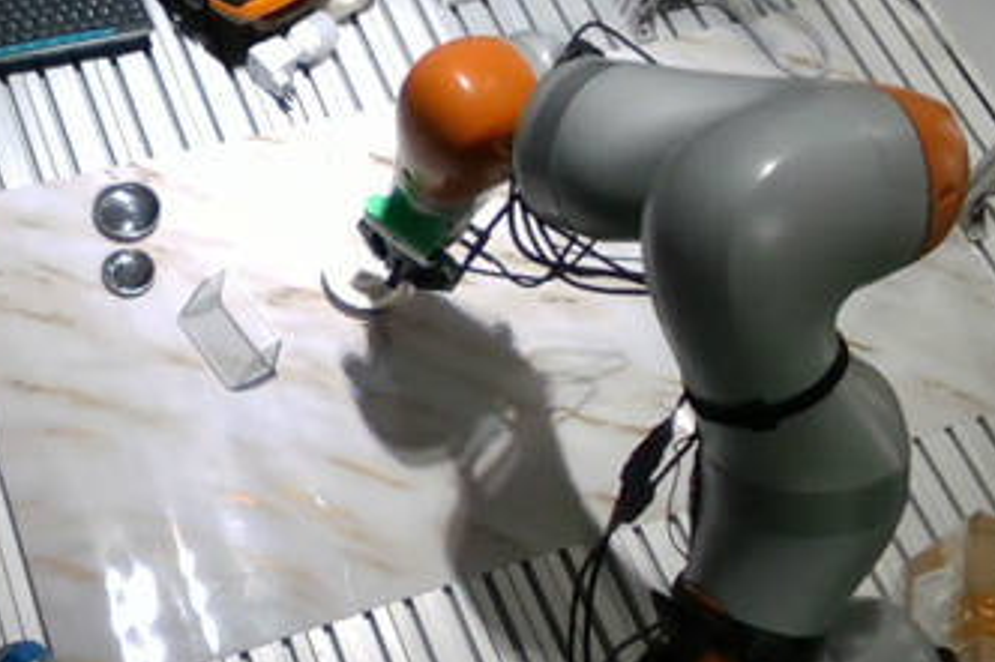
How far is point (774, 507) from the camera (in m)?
0.911
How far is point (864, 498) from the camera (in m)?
0.898
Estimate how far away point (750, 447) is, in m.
0.903
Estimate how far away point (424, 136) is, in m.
1.169
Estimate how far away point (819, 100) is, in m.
0.844
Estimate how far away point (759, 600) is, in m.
0.932
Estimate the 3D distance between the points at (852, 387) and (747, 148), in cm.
17.4
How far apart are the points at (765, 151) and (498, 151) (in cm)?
36.5
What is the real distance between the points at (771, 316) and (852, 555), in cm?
19.8
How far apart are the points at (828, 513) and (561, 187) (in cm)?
29.9
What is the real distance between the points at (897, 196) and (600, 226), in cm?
23.6
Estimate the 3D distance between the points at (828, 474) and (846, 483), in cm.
1.5
